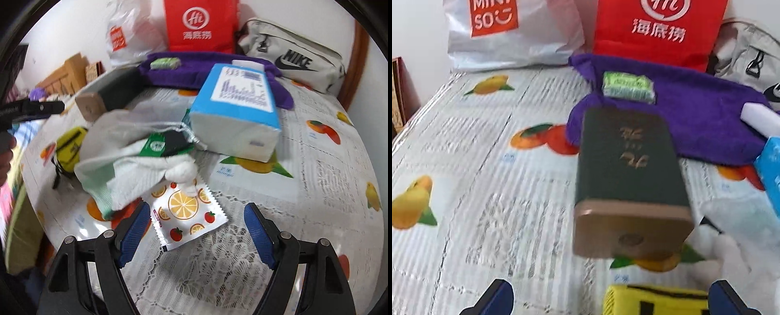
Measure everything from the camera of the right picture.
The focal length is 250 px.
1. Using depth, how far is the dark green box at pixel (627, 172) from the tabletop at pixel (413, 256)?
0.19 m.
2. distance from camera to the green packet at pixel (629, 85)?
0.34 m.
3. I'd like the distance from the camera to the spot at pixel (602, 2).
0.39 m.
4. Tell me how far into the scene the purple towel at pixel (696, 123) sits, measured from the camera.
0.33 m.
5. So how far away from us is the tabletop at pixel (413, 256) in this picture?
0.17 m.
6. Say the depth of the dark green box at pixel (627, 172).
0.17 m.
